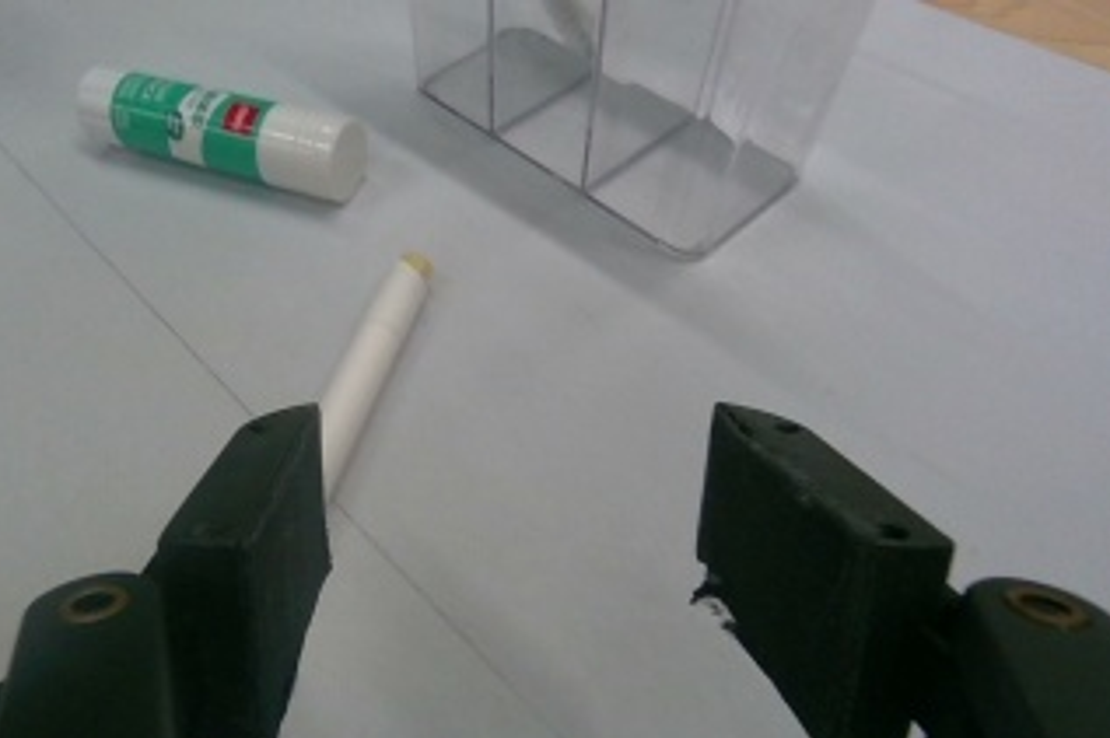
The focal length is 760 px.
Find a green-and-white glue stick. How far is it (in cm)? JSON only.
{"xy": [285, 148], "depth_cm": 22.8}
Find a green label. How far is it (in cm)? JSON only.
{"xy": [187, 124], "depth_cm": 23.6}
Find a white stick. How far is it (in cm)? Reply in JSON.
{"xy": [383, 330], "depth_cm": 19.9}
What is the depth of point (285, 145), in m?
0.228
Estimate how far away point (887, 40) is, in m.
0.280
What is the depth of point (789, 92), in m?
0.199
